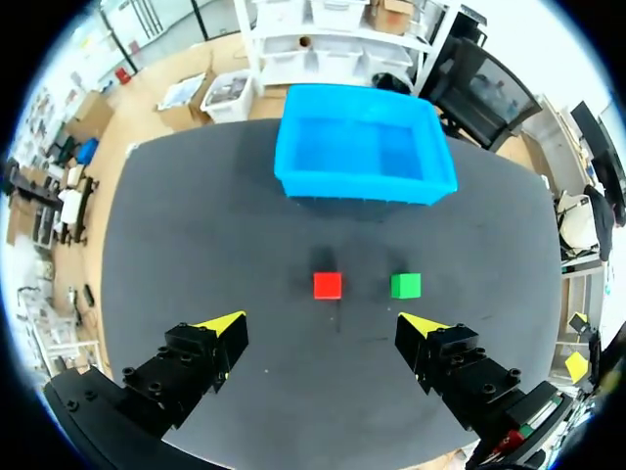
1. In three-dimensional space, how far apart are the red cube at (x=327, y=286) and the box at (x=364, y=146), in meters? Leave out the unit.
0.222
2. Range to the green cube at (x=407, y=286), in meters? Leave out the unit.
0.234
3. Point (x=473, y=298): more than 0.14 m from the lens or not? (Y/N)
Y.
4. For this image, determine the depth of point (x=186, y=327). (in meters) Leave out the unit.
0.073
5. How far from the camera would you say the box at (x=364, y=146) is, in meters? Leave out the unit.
0.301
6. Depth reading at the red cube at (x=327, y=286), in meters? Leave out the unit.
0.231
